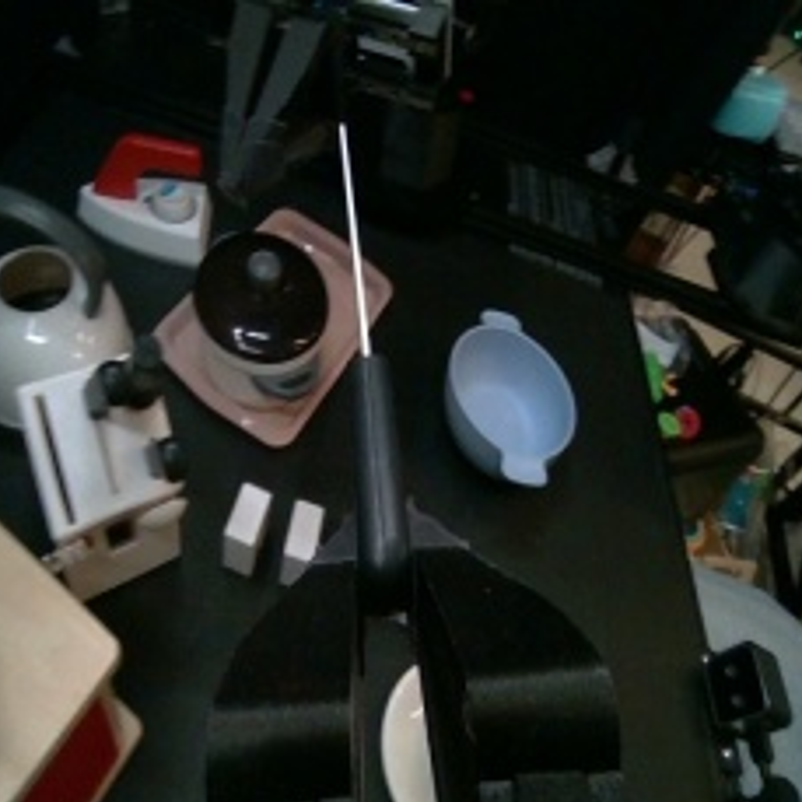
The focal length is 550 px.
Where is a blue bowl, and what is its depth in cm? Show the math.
Location: (509, 393)
Opposite edges: (462, 451), (551, 362)
Size in the image = √((551 − 462)² + (451 − 362)²) = 126 px
Real size ≈ 11.5 cm
Depth = focal length × real size / size in the image = 550 × 11.5 / 126 = 50.2 cm
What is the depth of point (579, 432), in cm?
54.0
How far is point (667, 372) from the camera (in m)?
0.848
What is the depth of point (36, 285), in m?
0.434
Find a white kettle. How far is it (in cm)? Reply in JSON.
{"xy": [8, 299], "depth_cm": 41.2}
